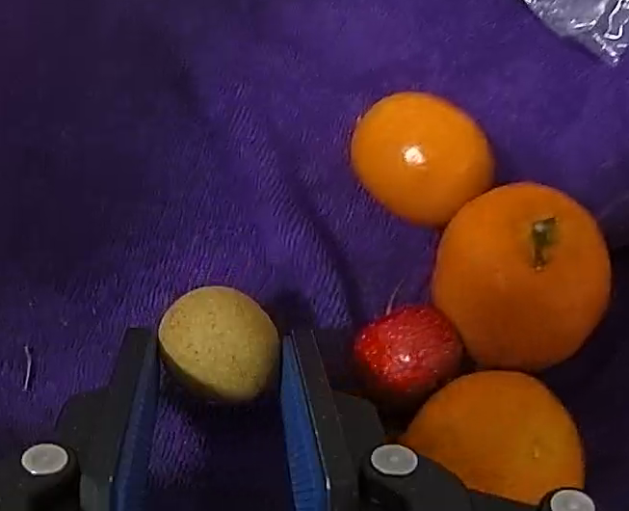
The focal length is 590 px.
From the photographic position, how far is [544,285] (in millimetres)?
115

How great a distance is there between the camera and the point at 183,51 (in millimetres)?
178

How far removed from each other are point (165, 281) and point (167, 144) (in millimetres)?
42

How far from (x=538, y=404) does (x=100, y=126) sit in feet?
0.45

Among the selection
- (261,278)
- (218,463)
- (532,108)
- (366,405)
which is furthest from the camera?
(532,108)

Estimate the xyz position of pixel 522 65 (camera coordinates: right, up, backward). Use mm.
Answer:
(68, 58, -174)

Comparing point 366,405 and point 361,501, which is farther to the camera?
point 366,405

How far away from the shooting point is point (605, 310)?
0.430 feet

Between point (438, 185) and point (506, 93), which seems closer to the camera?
point (438, 185)

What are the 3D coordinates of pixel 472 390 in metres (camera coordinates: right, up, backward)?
(0.031, -0.027, -0.112)

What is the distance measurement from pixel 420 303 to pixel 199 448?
2.45 inches

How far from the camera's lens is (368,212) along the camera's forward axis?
6.09 inches

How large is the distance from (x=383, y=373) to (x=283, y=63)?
0.10 metres

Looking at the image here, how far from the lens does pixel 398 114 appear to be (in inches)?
5.58

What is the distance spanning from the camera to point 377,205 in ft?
0.51

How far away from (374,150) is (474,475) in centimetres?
8.0

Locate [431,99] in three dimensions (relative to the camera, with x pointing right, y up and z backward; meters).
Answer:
(0.030, 0.038, -0.142)

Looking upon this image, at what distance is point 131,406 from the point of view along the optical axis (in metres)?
0.09

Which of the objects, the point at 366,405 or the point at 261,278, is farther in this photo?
the point at 261,278

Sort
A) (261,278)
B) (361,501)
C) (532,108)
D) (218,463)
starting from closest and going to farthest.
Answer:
(361,501), (218,463), (261,278), (532,108)

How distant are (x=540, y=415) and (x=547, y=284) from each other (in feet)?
0.09

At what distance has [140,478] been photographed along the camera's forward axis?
0.09 metres

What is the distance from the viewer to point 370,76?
18.0 centimetres
